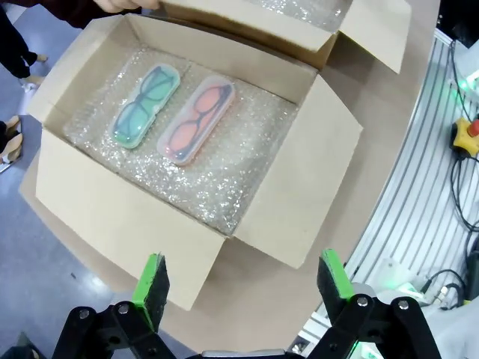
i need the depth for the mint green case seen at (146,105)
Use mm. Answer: 419 mm
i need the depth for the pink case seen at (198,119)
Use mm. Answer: 446 mm
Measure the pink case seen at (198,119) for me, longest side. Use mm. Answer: 168 mm
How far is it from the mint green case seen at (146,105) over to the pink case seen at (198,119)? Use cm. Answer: 9.4 cm
